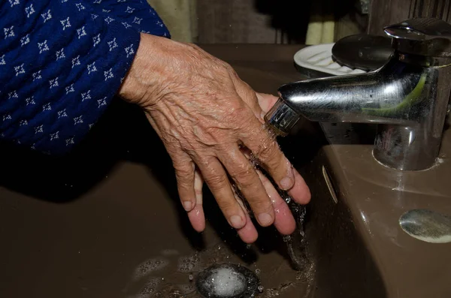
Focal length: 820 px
How far should the jaws open to grab the faucet spout at (360, 97)?
Options: 4.2 centimetres | 1.6 centimetres | 1.0 centimetres | 2.6 centimetres
Answer: 4.2 centimetres
So how far away from us is the faucet spout at (360, 97) in this picture?
Options: 36.2 centimetres | 71.2 centimetres | 50.7 centimetres
Answer: 71.2 centimetres
